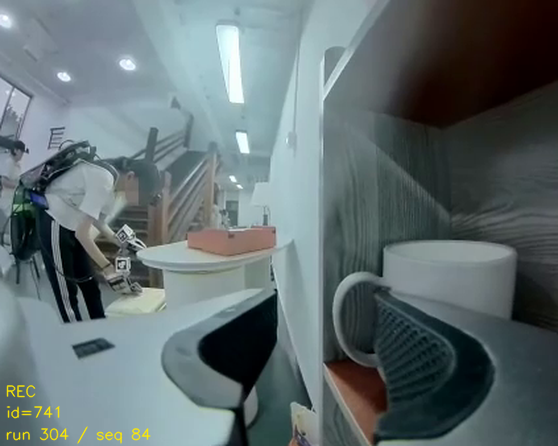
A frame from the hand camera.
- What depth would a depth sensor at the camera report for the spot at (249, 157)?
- 154.6 inches, roughly.
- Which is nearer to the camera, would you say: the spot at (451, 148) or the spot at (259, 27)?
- That would be the spot at (451, 148).
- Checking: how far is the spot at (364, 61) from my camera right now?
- Approximately 3.2 inches.
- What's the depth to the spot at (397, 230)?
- It's roughly 5.6 inches from the lens.
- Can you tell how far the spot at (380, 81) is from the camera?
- 3.8 inches from the camera.
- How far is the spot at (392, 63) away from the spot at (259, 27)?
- That's roughly 96.0 inches.
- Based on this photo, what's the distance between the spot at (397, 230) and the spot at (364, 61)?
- Just about 5.0 inches.
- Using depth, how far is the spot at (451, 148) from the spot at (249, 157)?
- They're about 159.9 inches apart.
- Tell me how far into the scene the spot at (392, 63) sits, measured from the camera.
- It's about 3.1 inches away.
